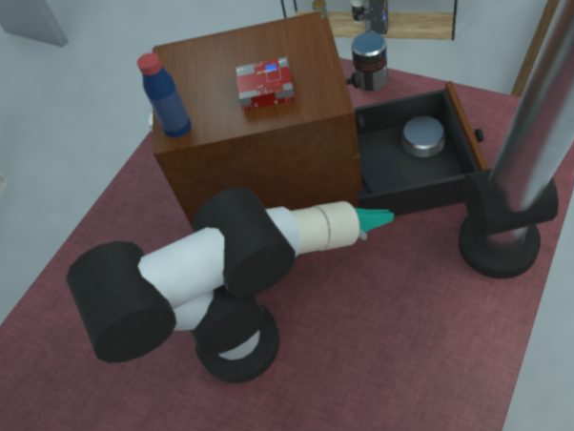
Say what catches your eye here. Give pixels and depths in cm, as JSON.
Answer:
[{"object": "can", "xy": [423, 136], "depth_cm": 120.3}, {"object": "bottle", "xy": [163, 96], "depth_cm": 85.7}, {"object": "box", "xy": [264, 84], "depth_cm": 92.1}]

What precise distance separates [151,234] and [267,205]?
0.992 feet

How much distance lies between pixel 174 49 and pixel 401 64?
1.72 m

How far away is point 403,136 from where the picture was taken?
3.983 ft

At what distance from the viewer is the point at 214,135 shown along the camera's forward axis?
91.5 cm

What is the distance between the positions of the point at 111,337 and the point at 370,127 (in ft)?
2.35

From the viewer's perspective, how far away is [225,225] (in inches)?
33.17

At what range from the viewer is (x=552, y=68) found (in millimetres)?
625

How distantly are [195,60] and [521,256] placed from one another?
0.64m

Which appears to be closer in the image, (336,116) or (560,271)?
(336,116)

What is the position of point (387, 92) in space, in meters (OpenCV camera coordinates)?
(0.222, -0.270, 1.346)

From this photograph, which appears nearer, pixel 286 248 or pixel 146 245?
pixel 286 248

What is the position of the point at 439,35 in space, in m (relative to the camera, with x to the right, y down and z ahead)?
(0.659, -0.779, 2.631)

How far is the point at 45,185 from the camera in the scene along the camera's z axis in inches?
98.82

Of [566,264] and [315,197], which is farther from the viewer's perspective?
[566,264]

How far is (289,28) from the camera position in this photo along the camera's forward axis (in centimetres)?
102.7

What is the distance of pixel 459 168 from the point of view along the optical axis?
119.0 cm

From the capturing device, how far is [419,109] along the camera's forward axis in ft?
4.06
